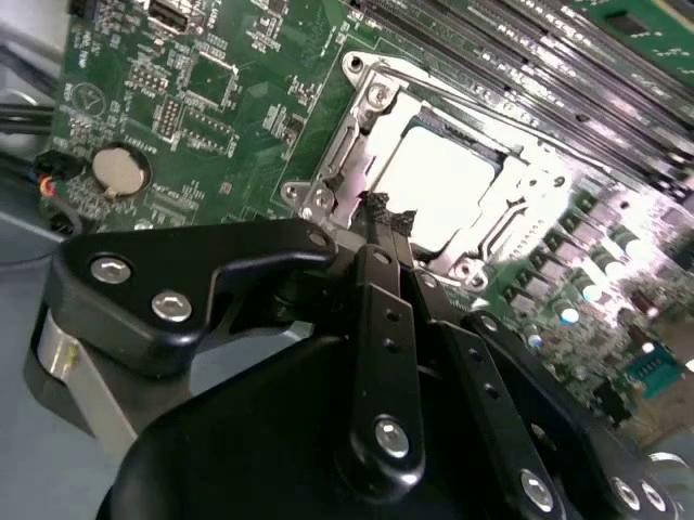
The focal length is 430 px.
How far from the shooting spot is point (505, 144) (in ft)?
0.543

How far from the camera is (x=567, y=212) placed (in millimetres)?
181

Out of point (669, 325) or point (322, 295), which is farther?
point (669, 325)

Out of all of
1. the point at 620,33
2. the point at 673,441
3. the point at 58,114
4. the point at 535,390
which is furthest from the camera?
the point at 673,441

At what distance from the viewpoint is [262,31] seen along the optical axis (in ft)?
0.493

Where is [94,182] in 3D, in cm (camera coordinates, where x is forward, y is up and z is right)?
(17.9, 3.2, -10.5)

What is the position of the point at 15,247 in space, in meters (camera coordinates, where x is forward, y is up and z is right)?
(0.174, 0.004, -0.135)

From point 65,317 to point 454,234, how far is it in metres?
0.145

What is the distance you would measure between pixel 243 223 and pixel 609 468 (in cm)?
9.3

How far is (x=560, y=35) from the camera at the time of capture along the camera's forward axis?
0.145m

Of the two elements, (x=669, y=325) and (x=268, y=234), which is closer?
(x=268, y=234)

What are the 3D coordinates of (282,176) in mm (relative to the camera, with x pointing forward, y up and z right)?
(177, 34, -26)

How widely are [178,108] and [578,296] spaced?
0.193 metres

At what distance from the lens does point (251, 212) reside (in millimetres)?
185

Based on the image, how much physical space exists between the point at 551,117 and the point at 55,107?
190 mm

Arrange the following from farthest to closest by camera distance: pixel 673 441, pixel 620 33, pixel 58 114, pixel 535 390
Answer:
1. pixel 673 441
2. pixel 58 114
3. pixel 620 33
4. pixel 535 390

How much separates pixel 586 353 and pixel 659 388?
0.039 m

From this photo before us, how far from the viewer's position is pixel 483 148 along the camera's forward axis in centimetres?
16.5

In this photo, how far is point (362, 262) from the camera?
0.113m

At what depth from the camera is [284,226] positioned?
113mm

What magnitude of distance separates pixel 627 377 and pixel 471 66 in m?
0.184

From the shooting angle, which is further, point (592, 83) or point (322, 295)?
point (592, 83)

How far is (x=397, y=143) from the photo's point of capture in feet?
0.529
